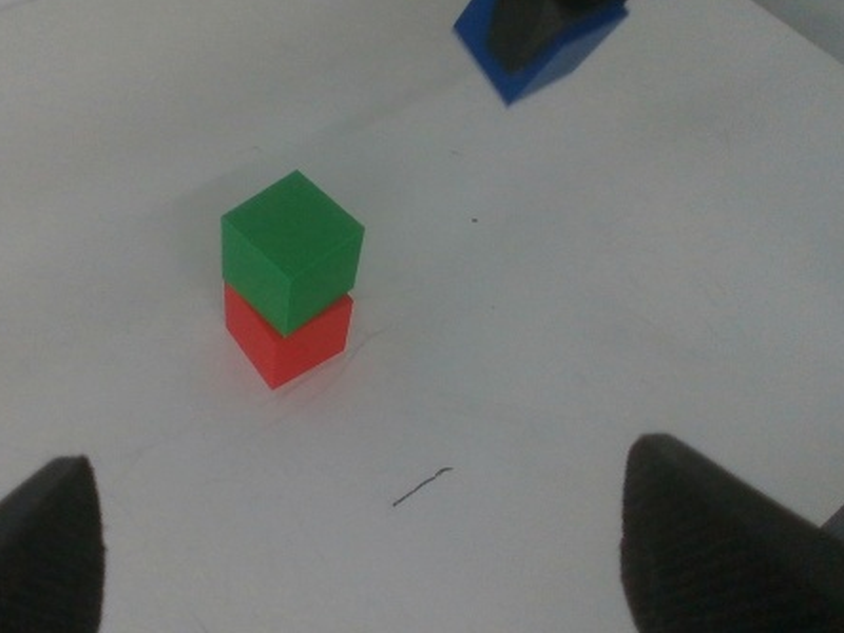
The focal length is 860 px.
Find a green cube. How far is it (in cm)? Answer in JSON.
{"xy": [293, 236], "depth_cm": 41.2}
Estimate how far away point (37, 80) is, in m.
0.625
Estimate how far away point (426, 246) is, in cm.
55.6
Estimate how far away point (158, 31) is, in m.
0.665
